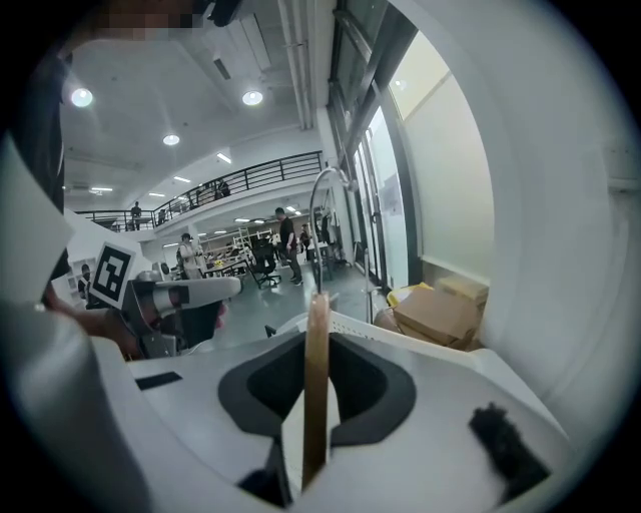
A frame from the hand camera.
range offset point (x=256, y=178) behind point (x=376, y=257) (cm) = 219
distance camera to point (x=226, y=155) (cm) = 429
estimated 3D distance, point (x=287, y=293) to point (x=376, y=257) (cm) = 188
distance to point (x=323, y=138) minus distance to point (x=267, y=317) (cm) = 110
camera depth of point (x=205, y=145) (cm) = 392
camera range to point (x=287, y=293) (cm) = 305
